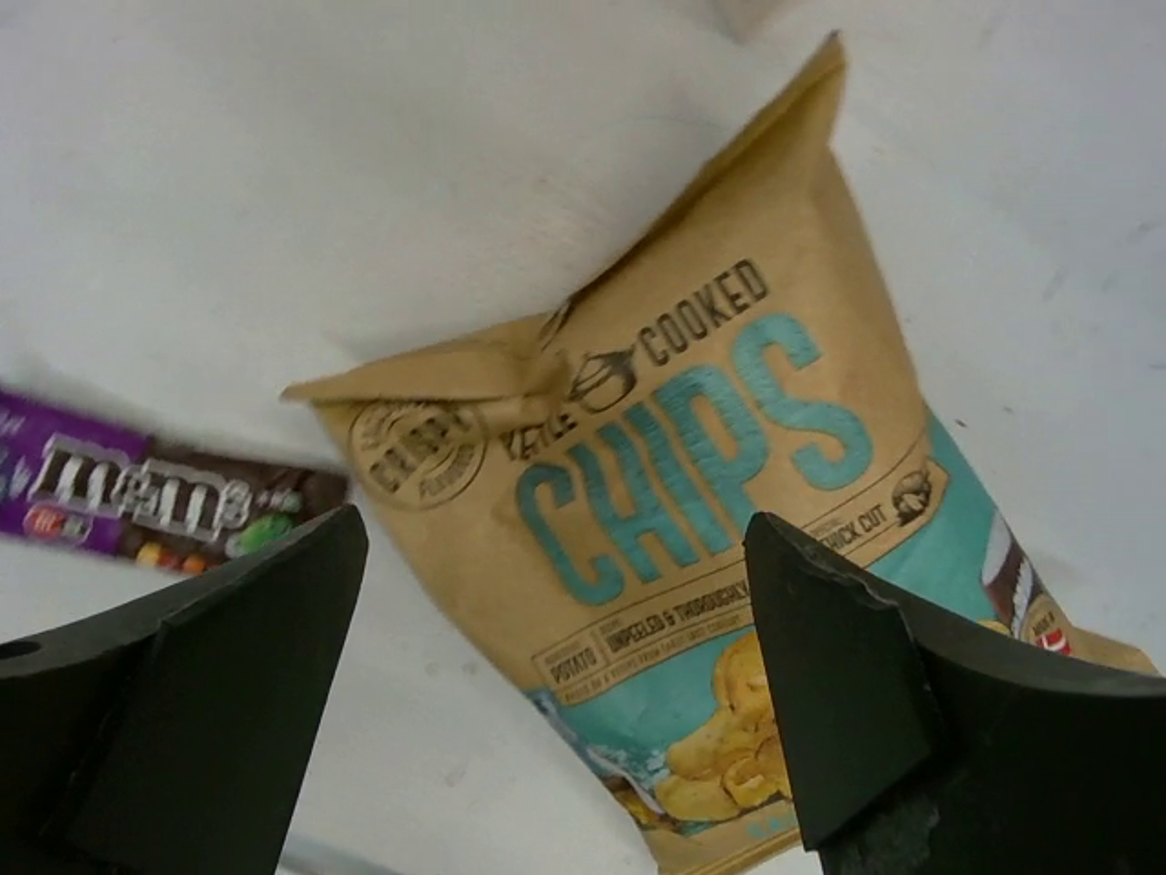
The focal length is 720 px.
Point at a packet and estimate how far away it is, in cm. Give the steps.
Location: (92, 483)
Edges: (142, 562), (172, 444)
Apparent size = √((172 - 142)² + (562 - 444)²) = 122 px
True size ≈ 4.6 cm
Depth = focal length × true size / apparent size = 720 × 4.6 / 122 = 27.1 cm
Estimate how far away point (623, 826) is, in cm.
32.8
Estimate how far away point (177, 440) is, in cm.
27.4
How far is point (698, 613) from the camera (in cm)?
22.6
